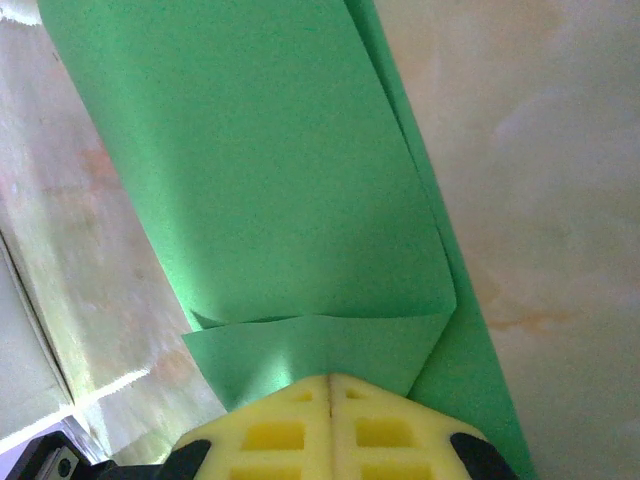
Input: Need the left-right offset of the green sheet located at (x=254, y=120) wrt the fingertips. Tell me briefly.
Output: It comes to 0.6 in to the left.
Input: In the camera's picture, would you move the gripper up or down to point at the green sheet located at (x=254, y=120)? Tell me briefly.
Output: Camera frame says up.
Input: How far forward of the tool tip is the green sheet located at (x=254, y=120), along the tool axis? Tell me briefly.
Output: 0.6 in.
